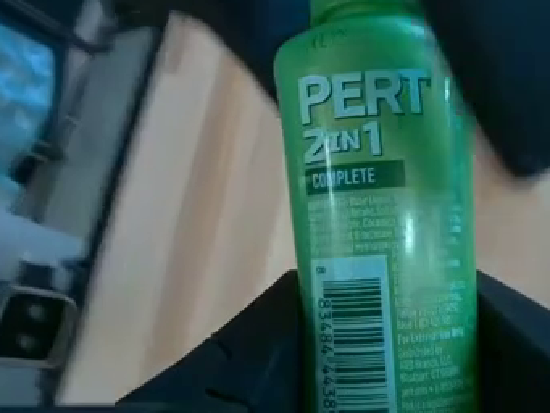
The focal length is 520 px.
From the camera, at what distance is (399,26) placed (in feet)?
0.272

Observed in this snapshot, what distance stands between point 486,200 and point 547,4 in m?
0.166

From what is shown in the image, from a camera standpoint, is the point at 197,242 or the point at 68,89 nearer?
the point at 197,242

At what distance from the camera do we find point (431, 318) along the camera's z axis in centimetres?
8.0

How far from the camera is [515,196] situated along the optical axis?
0.693 feet

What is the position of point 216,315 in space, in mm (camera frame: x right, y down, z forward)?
(-31, 60, 293)

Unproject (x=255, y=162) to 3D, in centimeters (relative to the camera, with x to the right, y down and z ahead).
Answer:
(-1.0, -2.6, 31.3)

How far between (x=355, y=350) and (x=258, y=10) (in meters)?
0.076

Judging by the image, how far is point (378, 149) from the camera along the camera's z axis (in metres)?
0.082

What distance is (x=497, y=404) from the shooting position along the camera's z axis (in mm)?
79

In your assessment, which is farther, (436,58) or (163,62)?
(163,62)

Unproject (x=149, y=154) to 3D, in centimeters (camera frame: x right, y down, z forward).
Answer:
(-8.6, -3.6, 38.0)

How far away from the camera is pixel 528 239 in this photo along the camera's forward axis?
0.664 ft

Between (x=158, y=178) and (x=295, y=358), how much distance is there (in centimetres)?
29.7

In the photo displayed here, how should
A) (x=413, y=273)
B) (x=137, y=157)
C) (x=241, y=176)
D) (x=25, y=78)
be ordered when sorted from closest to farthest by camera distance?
1. (x=413, y=273)
2. (x=241, y=176)
3. (x=137, y=157)
4. (x=25, y=78)

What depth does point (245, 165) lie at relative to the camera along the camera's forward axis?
317 mm

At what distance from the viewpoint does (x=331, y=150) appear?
0.085 metres

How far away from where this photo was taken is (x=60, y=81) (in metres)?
2.478

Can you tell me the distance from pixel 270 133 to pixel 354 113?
0.764ft

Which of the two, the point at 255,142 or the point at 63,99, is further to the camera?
the point at 63,99

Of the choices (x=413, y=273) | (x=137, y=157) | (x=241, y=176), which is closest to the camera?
(x=413, y=273)

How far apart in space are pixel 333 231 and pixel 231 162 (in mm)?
246

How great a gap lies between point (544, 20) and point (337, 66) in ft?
0.105
